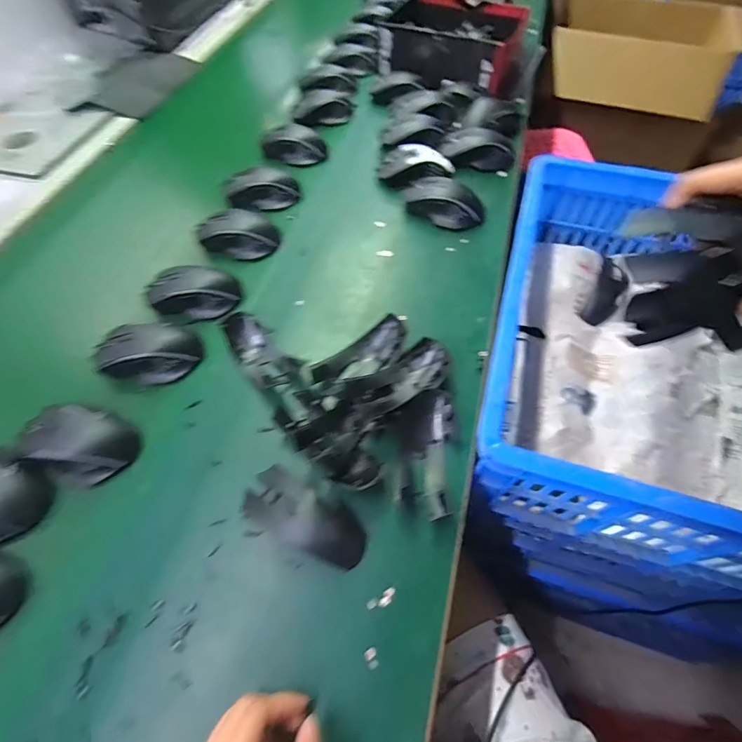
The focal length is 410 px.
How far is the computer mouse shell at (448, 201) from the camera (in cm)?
59.4
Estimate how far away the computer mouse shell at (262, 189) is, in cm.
61.7
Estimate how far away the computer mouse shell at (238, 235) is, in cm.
56.8
